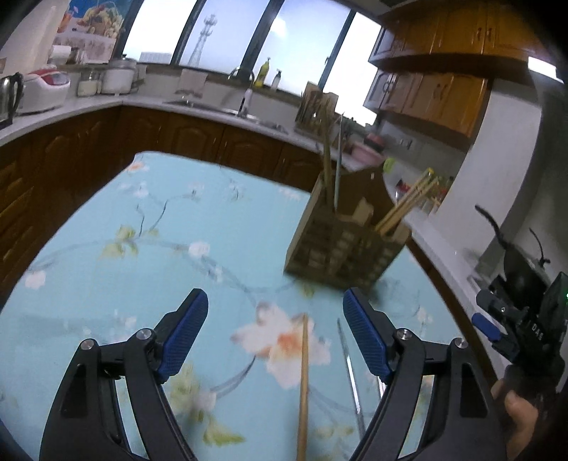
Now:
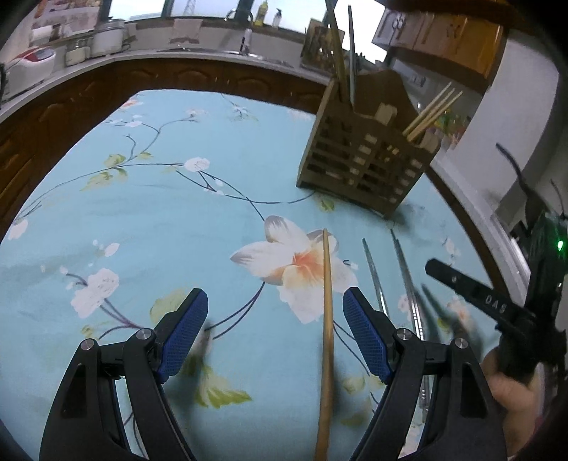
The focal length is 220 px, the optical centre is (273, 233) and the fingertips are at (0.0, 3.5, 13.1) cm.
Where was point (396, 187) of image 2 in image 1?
[369, 272]
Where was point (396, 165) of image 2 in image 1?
[369, 256]
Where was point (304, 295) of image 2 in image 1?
[285, 368]
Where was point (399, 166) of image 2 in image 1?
[372, 257]
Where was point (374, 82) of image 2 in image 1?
[356, 181]
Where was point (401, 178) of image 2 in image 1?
[374, 265]
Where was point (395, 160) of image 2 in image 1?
[369, 252]
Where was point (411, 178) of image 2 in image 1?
[383, 264]
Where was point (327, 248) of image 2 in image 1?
[306, 328]
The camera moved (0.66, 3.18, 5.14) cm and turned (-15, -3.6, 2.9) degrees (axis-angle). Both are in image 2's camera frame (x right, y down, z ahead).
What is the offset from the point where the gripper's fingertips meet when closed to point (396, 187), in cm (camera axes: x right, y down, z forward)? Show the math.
Same point in image 1: (369, 272)
Lens distortion: too large to triangulate
Depth by eye ≈ 24.4 cm
Right of the camera ≈ 15.7 cm
Down from the camera ≈ -5.9 cm
Offset = (right, down, depth) − fingertips = (15.7, -5.9, 24.4) − (0.0, 3.5, 13.1) = (15.7, -9.4, 11.3) cm
Between the fingers? no
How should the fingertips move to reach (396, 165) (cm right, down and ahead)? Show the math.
Same point in image 1: (369, 256)
Lens distortion: too large to triangulate
Depth by eye ≈ 22.3 cm
Right of the camera ≈ 14.6 cm
Down from the camera ≈ -8.1 cm
Offset = (right, down, depth) − fingertips = (14.6, -8.1, 22.3) − (0.0, 3.5, 13.1) = (14.6, -11.6, 9.2) cm
Between the fingers? no
